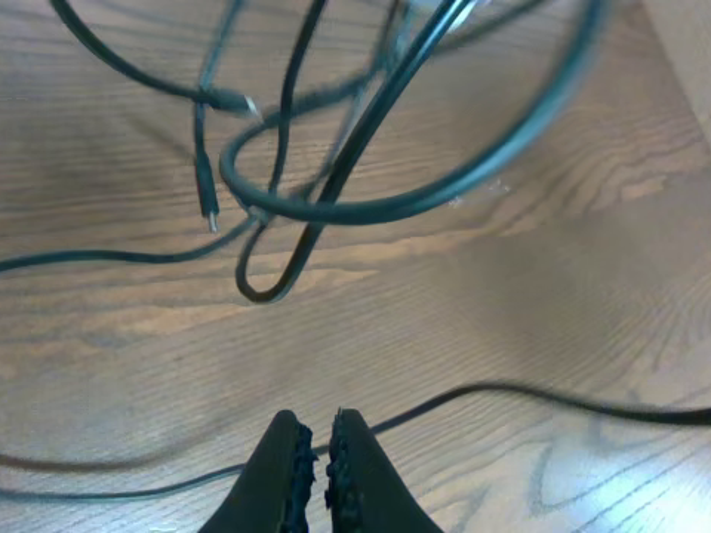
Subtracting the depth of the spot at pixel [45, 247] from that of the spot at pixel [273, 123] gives one hundred three millimetres.
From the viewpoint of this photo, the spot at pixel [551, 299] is four hundred sixty-six millimetres away.
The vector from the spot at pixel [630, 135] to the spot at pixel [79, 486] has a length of six hundred eighty-nine millimetres.
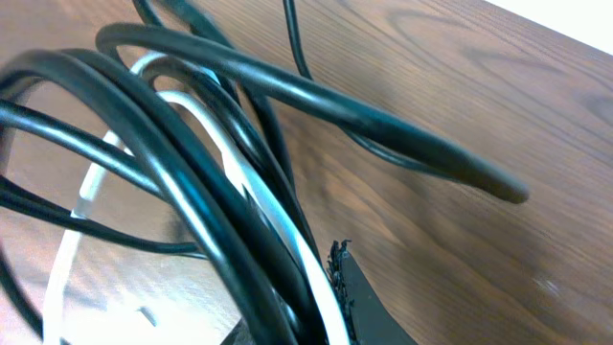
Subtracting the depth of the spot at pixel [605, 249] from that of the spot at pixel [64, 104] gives forty-eight millimetres.
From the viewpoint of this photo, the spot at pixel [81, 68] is sixty-five millimetres away.
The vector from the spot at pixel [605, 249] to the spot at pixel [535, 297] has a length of eighty-four millimetres.
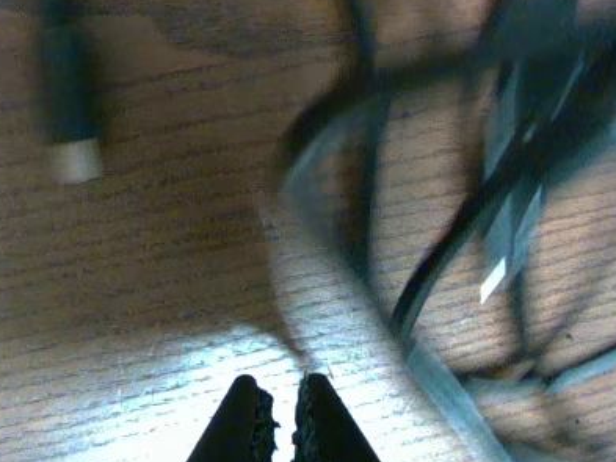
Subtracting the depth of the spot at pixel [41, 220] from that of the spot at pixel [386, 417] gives twenty-seven millimetres.
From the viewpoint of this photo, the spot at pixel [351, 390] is one hundred twenty-two millimetres away.
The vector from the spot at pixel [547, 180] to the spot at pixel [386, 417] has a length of sixty-nine millimetres.
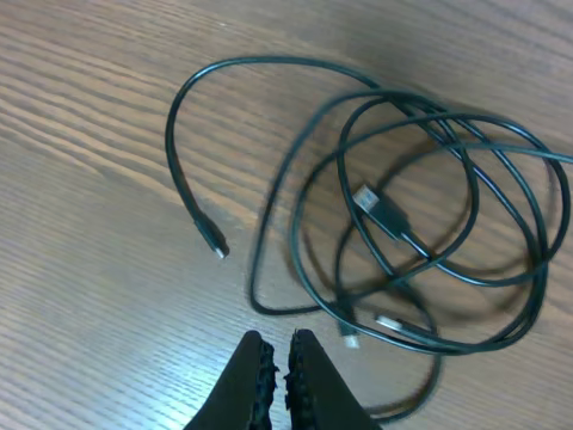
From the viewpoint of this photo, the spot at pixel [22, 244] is two hundred sixty-one millimetres away.
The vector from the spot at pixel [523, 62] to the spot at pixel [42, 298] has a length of three hundred seventy-one millimetres.
